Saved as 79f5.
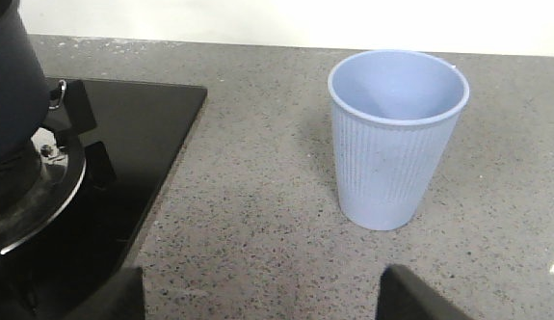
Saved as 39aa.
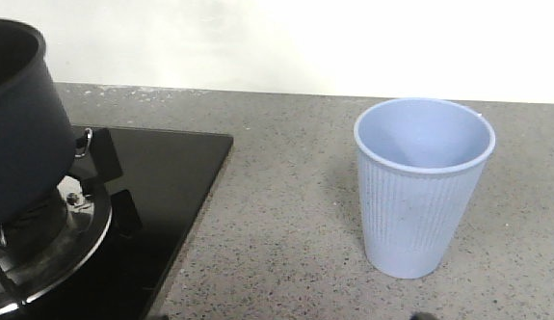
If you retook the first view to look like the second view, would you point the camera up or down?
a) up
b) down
a
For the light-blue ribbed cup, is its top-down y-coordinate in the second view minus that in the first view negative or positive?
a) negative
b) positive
b
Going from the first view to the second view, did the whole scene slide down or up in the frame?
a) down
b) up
a
